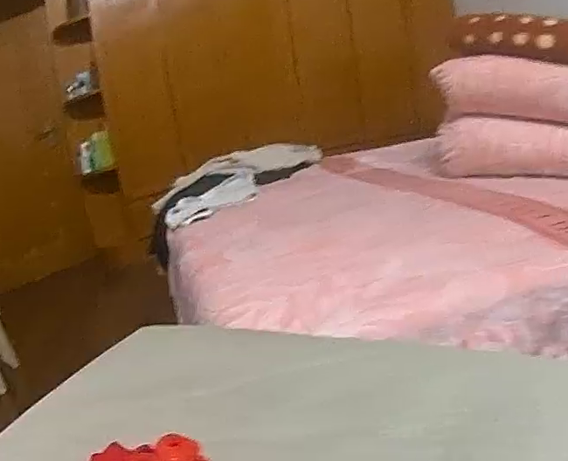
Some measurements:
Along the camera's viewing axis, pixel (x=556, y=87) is 1.23 metres out.
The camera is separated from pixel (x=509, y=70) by 1.29 metres.
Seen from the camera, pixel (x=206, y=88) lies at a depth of 3.18 metres.
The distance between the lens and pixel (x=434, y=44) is 3.50 metres.
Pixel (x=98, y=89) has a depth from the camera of 3.11 metres.
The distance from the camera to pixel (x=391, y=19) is 3.39 metres.
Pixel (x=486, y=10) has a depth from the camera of 3.14 metres.
